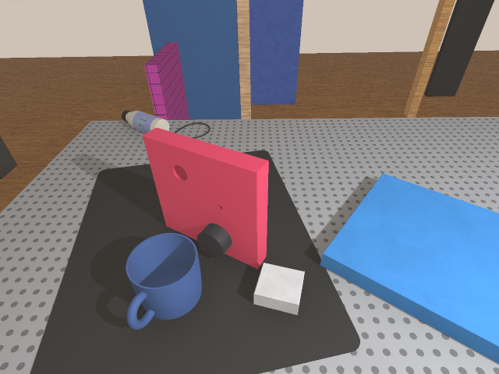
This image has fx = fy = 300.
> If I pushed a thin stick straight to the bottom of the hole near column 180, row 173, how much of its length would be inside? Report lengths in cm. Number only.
1
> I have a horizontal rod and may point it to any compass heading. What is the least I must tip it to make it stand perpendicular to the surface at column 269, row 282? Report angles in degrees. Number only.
90
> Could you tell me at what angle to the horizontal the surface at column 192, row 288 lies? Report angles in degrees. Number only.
88
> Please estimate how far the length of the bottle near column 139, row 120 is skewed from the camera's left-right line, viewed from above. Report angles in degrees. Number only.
35
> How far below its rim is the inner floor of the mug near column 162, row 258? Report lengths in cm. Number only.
7
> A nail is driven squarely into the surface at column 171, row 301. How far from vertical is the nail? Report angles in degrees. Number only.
88
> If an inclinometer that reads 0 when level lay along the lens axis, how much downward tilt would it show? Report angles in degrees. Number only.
38
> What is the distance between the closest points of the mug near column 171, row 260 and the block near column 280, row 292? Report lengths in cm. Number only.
7
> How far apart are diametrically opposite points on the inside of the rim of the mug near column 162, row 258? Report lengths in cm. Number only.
8
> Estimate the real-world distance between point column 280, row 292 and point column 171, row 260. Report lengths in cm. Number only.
15
